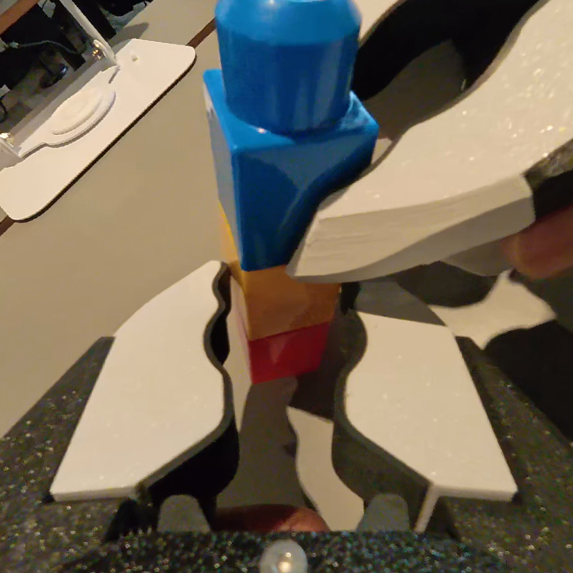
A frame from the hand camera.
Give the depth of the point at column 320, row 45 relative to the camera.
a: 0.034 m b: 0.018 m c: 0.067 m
c
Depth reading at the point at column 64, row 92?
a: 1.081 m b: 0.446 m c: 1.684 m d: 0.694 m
b
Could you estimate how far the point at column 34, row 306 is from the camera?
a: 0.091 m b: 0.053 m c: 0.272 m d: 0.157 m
c
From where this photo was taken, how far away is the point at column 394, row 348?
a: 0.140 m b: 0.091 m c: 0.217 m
b
